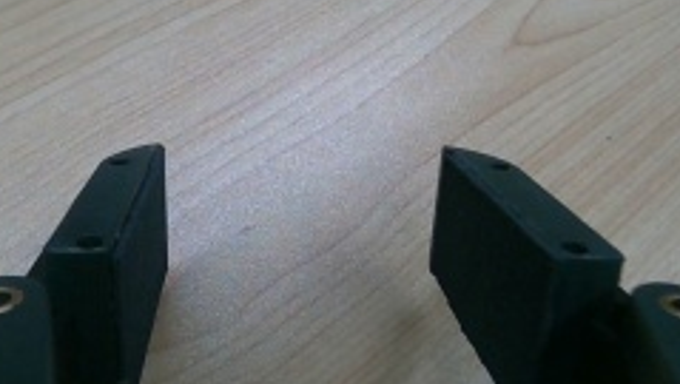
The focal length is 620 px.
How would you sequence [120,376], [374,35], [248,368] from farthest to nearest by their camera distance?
[374,35]
[248,368]
[120,376]

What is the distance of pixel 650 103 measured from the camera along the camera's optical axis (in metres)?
0.155

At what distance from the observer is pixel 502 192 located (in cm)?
8.7

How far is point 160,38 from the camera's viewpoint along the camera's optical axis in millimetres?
140

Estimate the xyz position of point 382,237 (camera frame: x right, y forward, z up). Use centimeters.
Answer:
(0.8, 12.4, -0.9)

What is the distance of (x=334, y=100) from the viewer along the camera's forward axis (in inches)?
5.49

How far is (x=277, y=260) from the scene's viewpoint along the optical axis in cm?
11.8

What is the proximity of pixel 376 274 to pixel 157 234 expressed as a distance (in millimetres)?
46

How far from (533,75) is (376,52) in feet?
0.123

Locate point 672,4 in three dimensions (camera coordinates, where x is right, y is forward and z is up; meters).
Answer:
(0.087, 0.176, 0.050)

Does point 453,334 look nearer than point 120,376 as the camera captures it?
No

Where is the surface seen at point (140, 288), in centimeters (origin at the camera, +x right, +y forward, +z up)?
(-2.6, 7.8, -1.3)

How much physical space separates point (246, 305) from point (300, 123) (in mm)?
43

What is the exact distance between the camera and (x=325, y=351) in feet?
0.364

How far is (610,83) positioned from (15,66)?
139 millimetres

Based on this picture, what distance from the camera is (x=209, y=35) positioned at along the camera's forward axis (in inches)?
5.62

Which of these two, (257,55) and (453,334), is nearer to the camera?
(453,334)

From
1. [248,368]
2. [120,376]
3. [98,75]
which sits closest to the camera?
[120,376]

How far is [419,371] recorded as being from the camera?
11.3 cm

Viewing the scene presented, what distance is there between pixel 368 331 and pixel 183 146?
0.052 metres

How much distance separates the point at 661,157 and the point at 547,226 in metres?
0.082

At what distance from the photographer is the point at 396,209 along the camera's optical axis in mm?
128

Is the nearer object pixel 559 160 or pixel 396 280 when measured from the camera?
pixel 396 280
